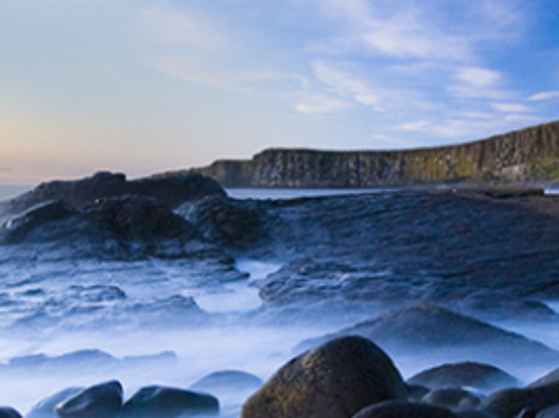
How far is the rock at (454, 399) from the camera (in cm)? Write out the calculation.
Edges: (422, 397), (480, 401)
True size ≈ 28.5 cm
Apparent size = √((480 − 422)² + (401 − 397)²) = 58 px
Focal length ≈ 700 px
Depth = focal length × true size / apparent size = 700 × 28.5 / 58 = 344.0 cm
